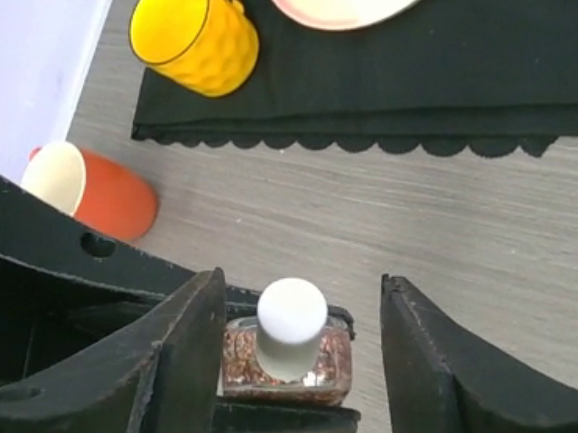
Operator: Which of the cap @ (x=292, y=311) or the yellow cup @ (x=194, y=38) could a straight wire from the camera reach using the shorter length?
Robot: the cap
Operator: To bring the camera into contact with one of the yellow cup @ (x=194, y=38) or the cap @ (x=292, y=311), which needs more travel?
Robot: the yellow cup
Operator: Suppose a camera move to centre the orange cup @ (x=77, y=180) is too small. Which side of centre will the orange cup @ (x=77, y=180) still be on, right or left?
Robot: left
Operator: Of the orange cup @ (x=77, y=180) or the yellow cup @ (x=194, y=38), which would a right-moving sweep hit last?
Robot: the yellow cup
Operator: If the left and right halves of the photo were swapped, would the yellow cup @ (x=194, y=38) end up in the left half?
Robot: no
